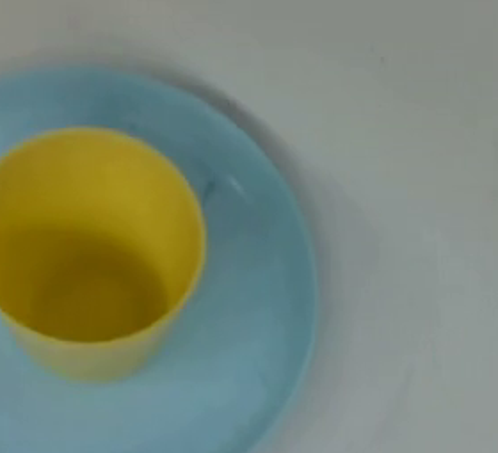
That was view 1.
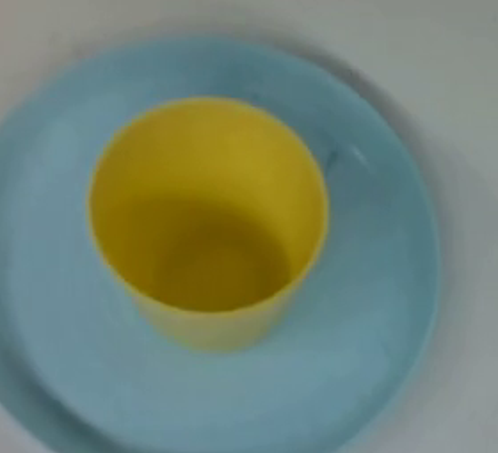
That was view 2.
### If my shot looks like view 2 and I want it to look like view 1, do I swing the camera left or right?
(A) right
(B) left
A

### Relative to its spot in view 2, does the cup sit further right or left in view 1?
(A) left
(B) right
A

